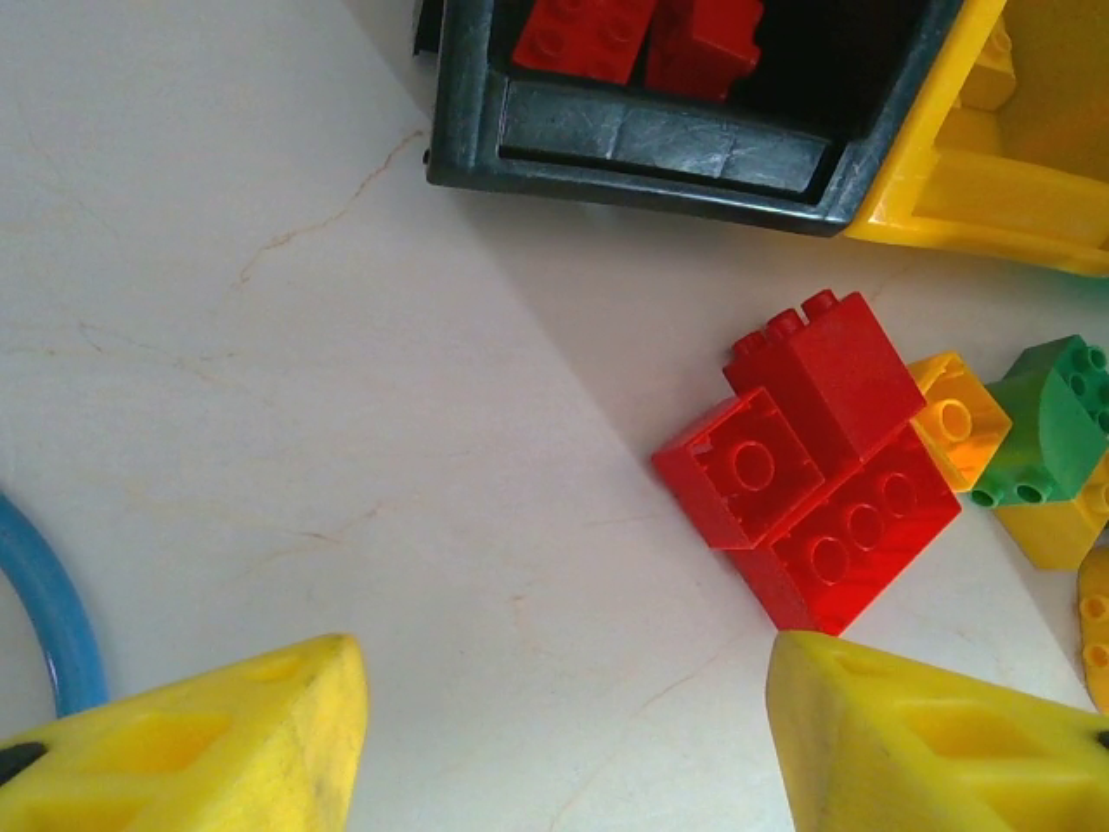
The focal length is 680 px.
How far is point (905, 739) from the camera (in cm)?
6.3
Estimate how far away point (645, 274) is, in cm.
20.5
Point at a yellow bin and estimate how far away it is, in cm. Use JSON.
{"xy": [995, 169], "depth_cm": 19.7}
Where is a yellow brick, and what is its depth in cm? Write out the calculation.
Location: (960, 425)
Edges: (924, 360), (987, 466)
Apparent size = √((987 − 924)² + (466 − 360)²) = 123 px
Physical size ≈ 3.7 cm
Distance = focal length × physical size ÷ apparent size = 680 × 3.7 ÷ 123 = 20.5 cm
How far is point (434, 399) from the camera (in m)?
0.176
